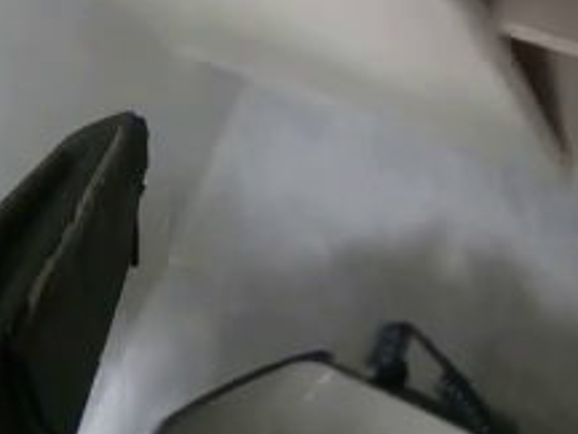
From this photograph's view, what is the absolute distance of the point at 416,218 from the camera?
0.94 meters

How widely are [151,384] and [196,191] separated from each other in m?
0.23

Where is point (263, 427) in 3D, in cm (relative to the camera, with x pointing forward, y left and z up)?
(73.1, 1.7, -16.8)

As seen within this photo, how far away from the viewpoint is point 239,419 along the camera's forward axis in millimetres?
743

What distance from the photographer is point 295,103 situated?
103.3 centimetres

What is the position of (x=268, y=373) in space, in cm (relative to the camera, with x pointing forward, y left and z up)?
(76.3, 1.3, -13.1)

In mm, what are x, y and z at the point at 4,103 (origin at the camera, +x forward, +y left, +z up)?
(784, 237, 98)

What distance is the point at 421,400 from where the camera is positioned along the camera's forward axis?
0.73m

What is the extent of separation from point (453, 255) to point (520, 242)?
0.07 metres

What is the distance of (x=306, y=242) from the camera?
999 millimetres

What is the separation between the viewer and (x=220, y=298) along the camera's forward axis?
1.03 meters

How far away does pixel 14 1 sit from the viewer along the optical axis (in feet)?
2.43

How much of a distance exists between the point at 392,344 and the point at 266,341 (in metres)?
0.21

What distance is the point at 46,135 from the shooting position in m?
0.83

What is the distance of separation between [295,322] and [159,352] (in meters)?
0.18

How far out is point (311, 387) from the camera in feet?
2.42

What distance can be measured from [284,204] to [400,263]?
15.9 centimetres

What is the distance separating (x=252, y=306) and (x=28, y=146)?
317 millimetres
